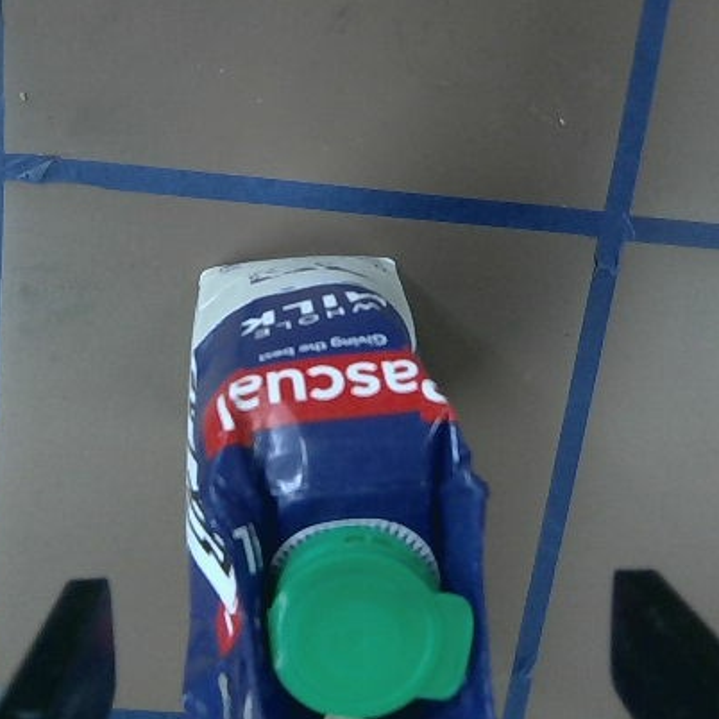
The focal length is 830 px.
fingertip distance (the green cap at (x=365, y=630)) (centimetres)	2.0
